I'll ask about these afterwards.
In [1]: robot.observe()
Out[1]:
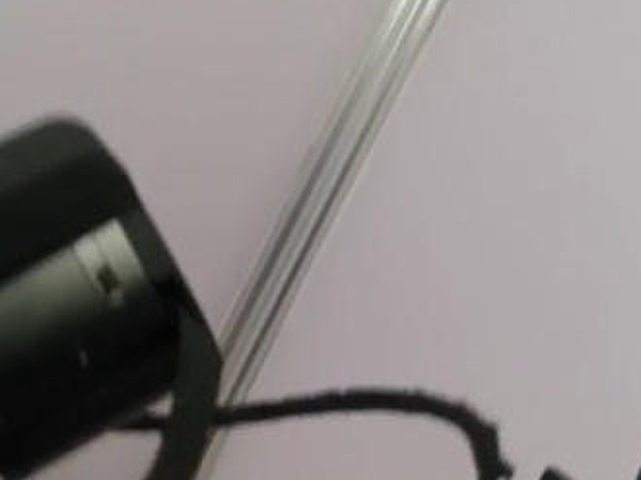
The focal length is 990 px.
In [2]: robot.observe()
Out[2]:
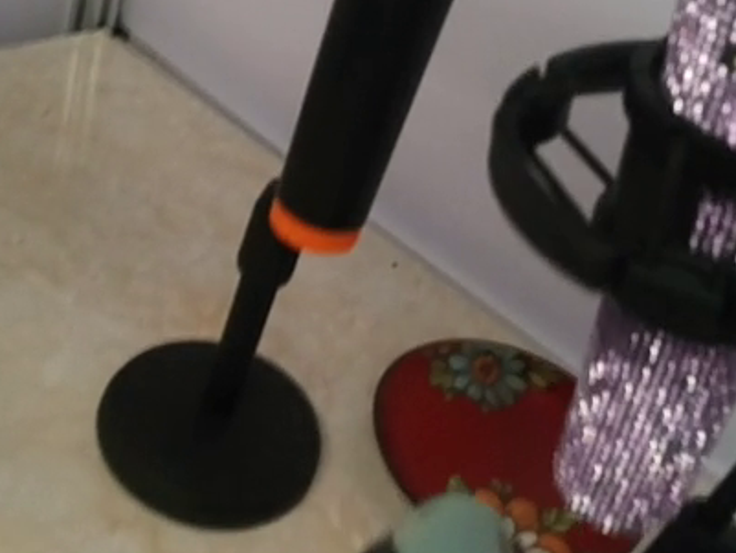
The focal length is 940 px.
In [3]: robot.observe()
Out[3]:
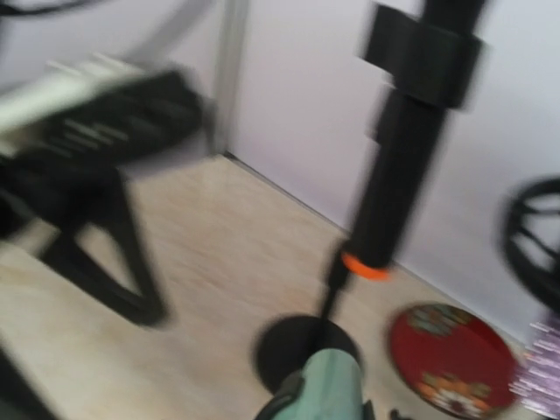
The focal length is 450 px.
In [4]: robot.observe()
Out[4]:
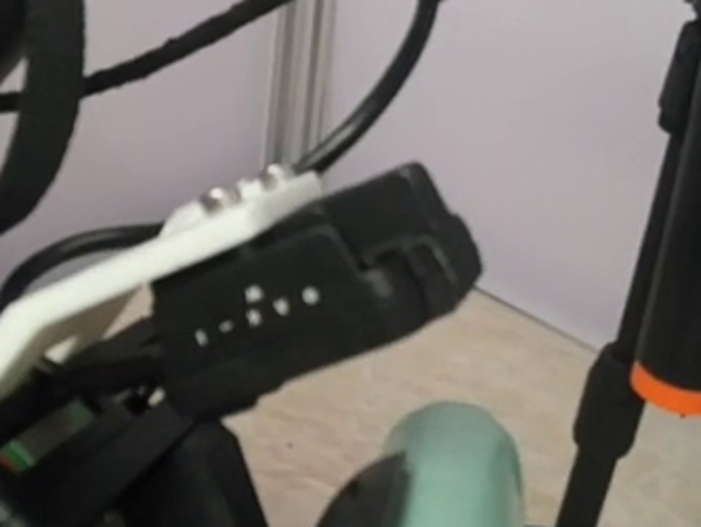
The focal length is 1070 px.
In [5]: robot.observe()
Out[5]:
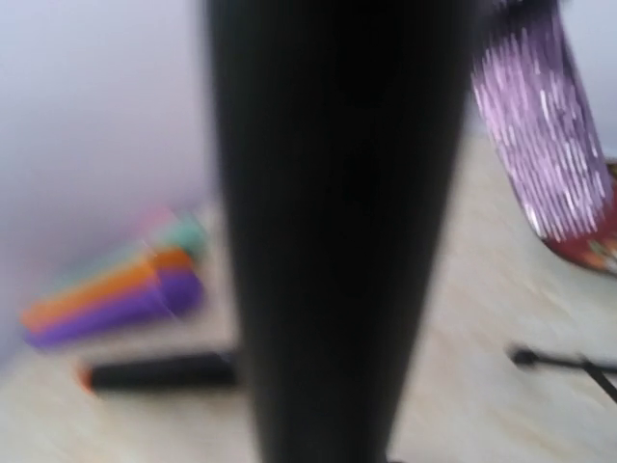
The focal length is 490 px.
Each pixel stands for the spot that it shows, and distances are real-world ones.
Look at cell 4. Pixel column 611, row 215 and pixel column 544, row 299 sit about 3.4 in from each other.
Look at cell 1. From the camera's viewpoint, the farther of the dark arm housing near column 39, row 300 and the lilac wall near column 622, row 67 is the lilac wall.
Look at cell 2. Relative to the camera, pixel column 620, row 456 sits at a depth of 8.6 in.
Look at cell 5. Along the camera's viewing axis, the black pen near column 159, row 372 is 16.2 in out.
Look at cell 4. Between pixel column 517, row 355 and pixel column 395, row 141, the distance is 7.9 in.
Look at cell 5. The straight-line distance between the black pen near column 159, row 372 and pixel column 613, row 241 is 16.1 in.
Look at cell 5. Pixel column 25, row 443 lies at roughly 17.2 in from the camera.
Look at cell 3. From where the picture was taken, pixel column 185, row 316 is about 17.8 in away.
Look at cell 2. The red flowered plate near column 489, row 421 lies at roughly 20.4 in from the camera.
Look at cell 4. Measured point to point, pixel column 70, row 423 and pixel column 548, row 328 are 20.9 in apart.
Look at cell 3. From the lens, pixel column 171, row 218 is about 23.1 in away.
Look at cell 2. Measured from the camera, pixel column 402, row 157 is 25.4 in away.
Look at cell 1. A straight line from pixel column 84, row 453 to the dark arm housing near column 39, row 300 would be 23.8 in long.
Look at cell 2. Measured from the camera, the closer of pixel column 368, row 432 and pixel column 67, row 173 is pixel column 368, row 432.
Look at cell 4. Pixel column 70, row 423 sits 7.9 in from the camera.
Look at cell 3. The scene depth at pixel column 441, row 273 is 23.0 in.
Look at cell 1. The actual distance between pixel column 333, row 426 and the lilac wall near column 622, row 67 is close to 13.5 in.
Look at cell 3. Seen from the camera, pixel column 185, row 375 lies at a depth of 15.4 in.
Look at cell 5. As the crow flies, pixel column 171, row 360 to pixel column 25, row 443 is 7.8 in.
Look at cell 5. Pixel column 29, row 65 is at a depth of 20.4 in.
